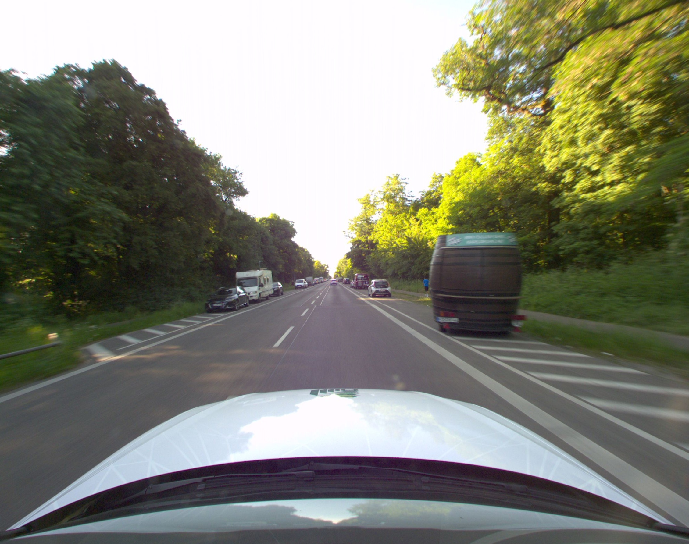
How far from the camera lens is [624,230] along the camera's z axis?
53.0 ft

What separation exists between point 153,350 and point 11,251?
11109 millimetres

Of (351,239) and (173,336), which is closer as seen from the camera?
(173,336)

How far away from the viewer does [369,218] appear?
74.1m

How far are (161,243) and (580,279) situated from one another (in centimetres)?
2197

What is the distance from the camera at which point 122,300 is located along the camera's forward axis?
1746 centimetres

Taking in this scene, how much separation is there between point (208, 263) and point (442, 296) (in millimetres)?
30528

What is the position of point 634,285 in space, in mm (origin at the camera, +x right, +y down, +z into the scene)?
(9477, 440, 10194)

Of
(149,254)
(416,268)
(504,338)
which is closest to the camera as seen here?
(504,338)

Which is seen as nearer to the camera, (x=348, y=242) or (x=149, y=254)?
(x=149, y=254)

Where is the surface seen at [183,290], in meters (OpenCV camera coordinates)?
(-12.69, 1.44, 22.54)

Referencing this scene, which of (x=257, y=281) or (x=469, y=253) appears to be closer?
(x=469, y=253)

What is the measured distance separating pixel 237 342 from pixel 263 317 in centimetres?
517

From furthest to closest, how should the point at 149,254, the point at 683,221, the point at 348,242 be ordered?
the point at 348,242 → the point at 149,254 → the point at 683,221

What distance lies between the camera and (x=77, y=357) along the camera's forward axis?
610 cm

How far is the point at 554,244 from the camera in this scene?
20434 mm

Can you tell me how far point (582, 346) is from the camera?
6761mm

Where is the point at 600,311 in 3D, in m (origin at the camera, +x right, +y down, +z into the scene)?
(8.50, 1.31, 10.30)

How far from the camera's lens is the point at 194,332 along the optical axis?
31.2ft

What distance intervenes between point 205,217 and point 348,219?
2383 inches

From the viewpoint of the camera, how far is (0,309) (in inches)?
441

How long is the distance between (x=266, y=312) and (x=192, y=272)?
16.1 meters

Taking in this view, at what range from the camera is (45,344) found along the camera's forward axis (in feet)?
20.4
